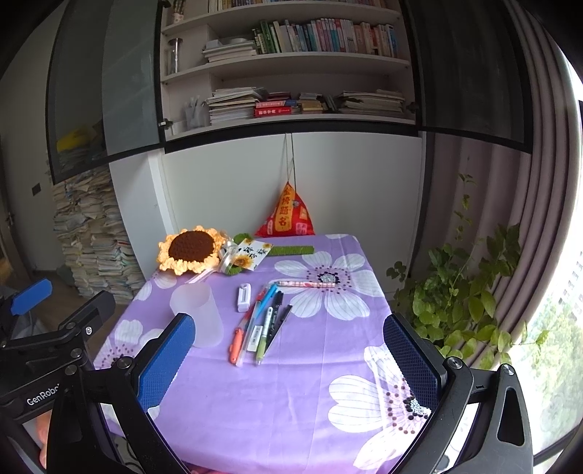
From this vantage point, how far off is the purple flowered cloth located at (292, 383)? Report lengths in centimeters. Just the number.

28.7

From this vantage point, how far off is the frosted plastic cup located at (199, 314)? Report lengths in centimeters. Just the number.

31.2

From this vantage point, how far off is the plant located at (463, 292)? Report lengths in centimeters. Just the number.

50.3

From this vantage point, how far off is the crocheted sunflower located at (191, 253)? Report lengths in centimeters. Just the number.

52.9

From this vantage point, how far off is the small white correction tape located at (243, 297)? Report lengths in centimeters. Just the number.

44.2

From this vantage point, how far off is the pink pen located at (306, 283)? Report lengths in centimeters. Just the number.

47.9

